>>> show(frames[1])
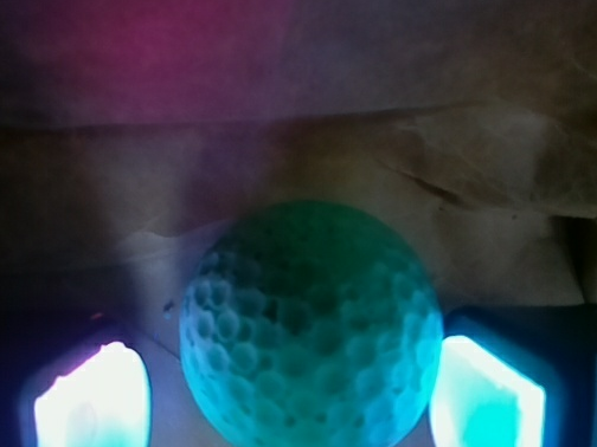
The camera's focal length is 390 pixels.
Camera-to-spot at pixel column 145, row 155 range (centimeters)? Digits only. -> 6.9
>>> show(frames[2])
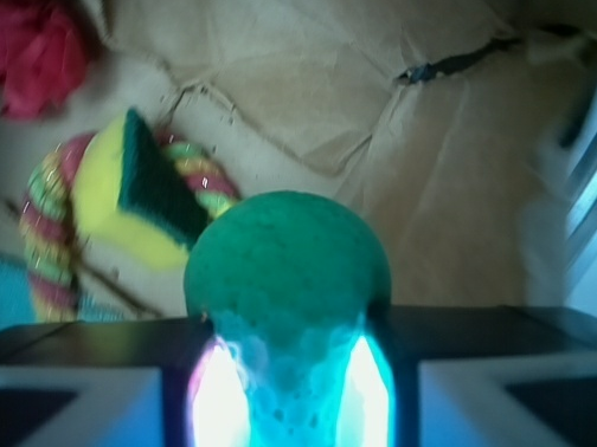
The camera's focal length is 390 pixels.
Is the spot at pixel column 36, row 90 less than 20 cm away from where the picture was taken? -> Yes.
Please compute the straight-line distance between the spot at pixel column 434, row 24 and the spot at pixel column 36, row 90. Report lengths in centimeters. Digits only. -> 15.1
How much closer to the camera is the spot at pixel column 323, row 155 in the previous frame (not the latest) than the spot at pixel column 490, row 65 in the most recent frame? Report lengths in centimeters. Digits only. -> 4.2
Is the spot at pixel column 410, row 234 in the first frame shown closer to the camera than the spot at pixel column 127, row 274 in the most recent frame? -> Yes.
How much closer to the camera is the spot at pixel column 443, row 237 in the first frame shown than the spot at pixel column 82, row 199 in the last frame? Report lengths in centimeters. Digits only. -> 4.9
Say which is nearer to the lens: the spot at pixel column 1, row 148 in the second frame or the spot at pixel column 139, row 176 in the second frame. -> spot at pixel column 139, row 176 in the second frame
